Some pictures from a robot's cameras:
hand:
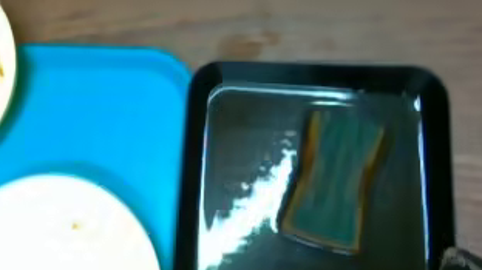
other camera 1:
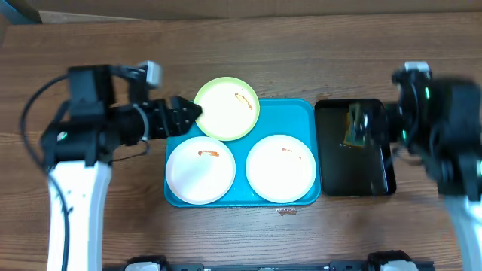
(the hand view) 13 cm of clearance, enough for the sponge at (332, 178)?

Yes

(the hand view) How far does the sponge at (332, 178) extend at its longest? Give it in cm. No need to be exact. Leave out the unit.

11

